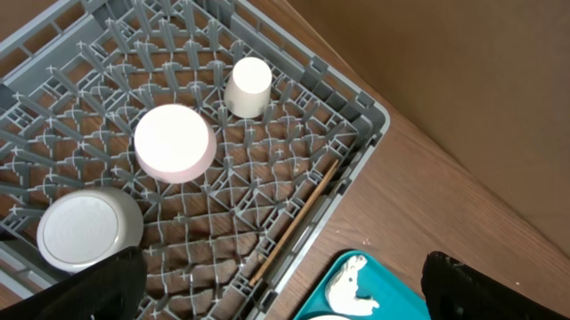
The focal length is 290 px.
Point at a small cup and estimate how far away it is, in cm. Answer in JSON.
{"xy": [248, 89], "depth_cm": 41.7}
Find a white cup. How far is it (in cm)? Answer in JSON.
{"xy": [175, 136], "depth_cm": 40.0}
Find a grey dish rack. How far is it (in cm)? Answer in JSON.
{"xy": [145, 54], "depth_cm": 47.9}
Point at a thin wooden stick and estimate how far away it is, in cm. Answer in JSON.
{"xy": [327, 177], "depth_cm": 50.8}
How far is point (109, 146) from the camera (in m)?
0.46
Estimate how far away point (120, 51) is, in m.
0.49
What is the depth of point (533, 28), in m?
0.34
